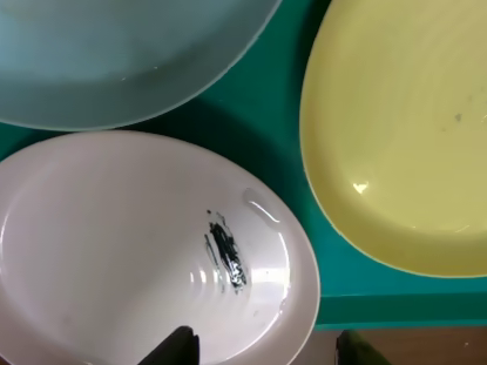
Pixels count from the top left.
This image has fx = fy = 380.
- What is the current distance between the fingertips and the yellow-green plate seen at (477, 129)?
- About 14.7 centimeters.
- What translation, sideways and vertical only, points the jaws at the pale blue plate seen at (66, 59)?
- Left 8.0 centimeters, up 6.1 centimeters.
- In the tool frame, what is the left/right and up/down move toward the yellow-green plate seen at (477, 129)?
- Right 9.8 centimeters, up 2.9 centimeters.
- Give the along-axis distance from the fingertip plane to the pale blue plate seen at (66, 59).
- About 9.3 centimeters.
